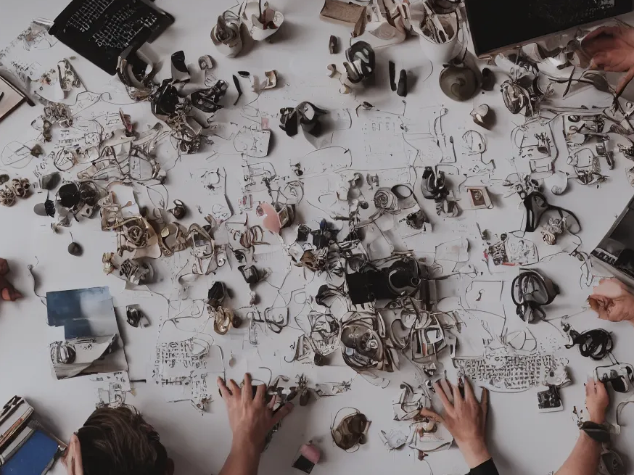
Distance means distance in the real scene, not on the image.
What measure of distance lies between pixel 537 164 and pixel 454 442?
108 cm

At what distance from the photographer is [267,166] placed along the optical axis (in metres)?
1.85

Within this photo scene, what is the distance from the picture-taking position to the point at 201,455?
179cm

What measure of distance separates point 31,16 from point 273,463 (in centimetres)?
201

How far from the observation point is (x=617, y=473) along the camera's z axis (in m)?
1.70

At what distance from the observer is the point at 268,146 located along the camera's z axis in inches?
72.8

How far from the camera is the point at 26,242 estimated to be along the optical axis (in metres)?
1.86

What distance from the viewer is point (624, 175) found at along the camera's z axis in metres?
1.79

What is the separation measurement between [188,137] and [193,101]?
0.46 ft

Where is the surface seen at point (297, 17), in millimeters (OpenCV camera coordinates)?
(-77, -875, 1915)

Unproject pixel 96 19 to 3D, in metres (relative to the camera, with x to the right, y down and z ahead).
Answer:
(-0.86, -0.85, 1.88)

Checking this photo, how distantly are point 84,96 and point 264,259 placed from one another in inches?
38.5

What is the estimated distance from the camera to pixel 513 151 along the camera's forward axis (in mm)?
1818

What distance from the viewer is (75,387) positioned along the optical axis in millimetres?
1808

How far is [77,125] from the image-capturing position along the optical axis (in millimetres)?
1888

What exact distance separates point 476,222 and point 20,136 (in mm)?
1820

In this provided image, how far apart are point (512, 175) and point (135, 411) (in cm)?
169

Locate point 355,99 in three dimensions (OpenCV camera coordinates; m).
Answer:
(0.15, -0.54, 1.87)
